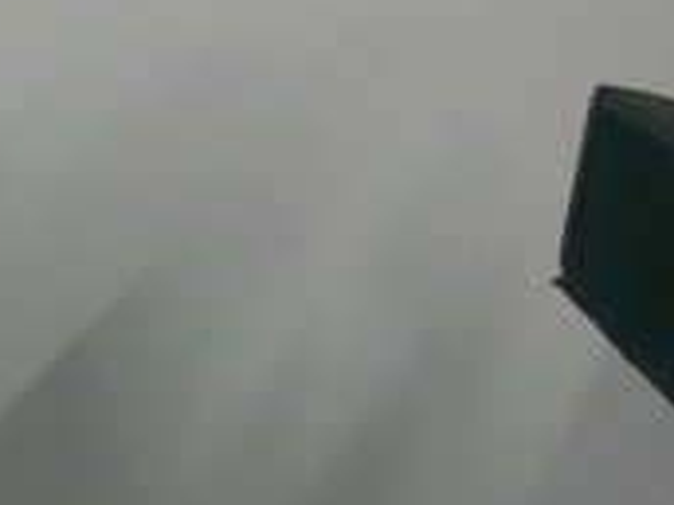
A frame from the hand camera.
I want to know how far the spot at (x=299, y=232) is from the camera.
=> 13.9 cm
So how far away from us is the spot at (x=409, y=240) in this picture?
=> 14.3 cm
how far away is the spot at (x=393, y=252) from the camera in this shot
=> 14.1 cm
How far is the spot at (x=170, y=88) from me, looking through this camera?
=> 14.8 cm
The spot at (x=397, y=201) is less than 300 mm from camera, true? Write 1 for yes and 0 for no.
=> 1
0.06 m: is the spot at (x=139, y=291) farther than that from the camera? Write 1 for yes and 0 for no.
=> 1
